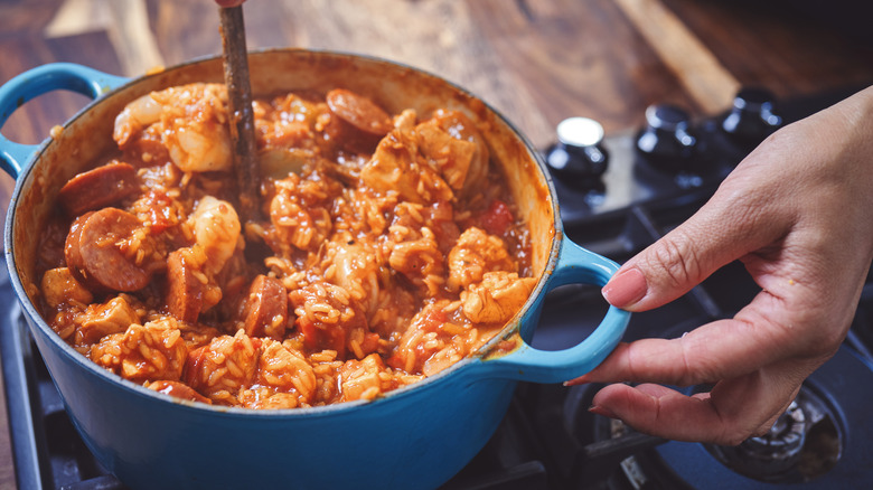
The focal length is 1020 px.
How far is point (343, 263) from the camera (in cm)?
46.1
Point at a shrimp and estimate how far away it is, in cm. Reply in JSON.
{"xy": [182, 125], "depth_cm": 47.2}
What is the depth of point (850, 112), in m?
0.441
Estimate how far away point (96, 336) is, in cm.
41.8
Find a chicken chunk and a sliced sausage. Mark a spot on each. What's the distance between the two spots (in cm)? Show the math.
Chicken chunk: at (143, 351), depth: about 40.5 cm
Sliced sausage: at (110, 251), depth: about 43.6 cm
Gap in the image plane: about 4.6 cm
Depth gap = 43.6 - 40.5 = 3.1 cm
Straight-line distance = sqrt(gap in the image plane^2 + depth gap^2) = sqrt(4.6^2 + 3.1^2) = 5.5 cm
